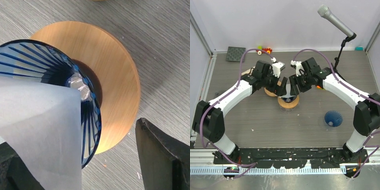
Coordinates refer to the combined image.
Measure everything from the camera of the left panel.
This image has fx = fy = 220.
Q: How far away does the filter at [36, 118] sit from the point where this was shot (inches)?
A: 4.0
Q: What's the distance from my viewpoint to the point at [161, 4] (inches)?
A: 9.2
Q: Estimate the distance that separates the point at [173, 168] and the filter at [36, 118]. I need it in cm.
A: 6.3
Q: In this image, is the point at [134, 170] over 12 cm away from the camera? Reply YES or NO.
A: YES
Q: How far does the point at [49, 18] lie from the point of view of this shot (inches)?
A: 11.1
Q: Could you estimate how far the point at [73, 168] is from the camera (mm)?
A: 116
